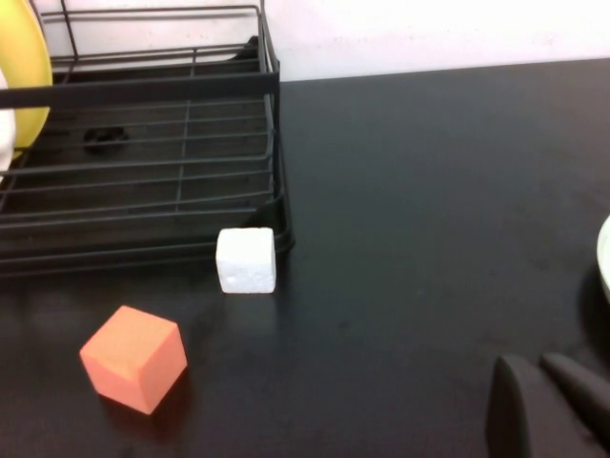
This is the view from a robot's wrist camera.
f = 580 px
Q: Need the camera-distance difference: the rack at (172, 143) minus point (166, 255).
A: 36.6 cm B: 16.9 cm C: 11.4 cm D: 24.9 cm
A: C
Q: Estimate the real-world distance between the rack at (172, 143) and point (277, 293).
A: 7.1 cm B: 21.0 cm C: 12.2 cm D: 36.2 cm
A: B
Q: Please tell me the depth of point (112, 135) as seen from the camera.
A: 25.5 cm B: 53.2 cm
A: B
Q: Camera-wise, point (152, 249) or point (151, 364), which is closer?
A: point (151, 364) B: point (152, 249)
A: A
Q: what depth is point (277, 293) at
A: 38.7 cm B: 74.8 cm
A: A
